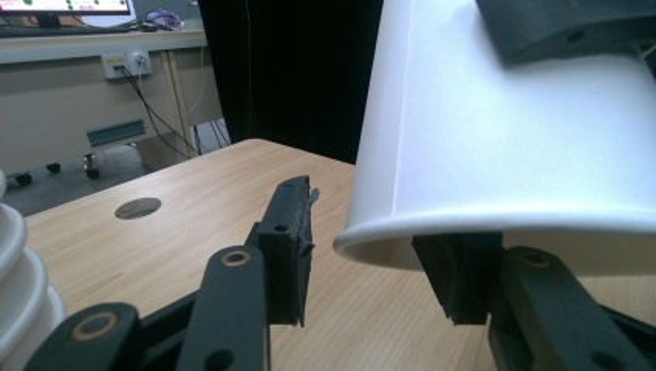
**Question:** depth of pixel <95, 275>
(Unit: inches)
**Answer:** 11.4 inches

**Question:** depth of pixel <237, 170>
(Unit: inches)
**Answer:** 18.8 inches

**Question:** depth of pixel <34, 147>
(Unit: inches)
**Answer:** 46.6 inches

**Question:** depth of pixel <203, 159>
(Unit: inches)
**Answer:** 20.3 inches

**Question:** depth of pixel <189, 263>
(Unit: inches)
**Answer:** 11.9 inches

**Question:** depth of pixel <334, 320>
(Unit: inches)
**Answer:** 9.6 inches

